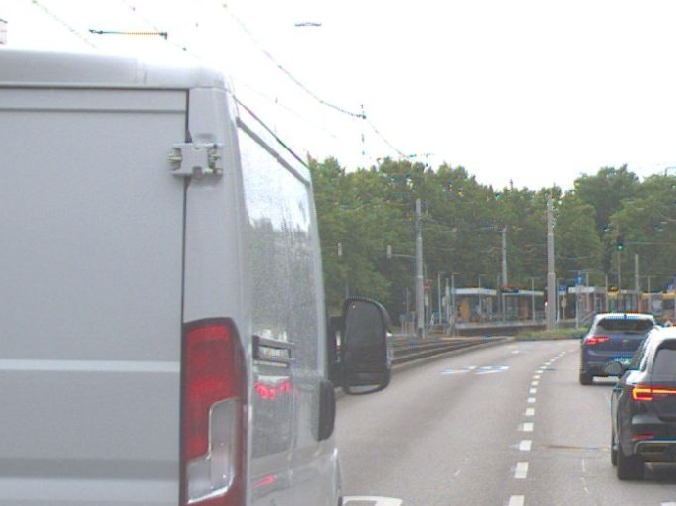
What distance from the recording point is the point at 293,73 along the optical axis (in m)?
8.27

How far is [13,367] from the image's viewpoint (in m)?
8.32

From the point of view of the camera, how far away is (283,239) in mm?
9751

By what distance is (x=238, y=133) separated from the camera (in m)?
8.70

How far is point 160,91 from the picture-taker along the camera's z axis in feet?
27.4

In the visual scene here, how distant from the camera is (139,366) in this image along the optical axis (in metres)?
8.30

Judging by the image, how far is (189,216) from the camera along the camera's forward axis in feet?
27.1

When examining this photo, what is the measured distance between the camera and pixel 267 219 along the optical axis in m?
9.33
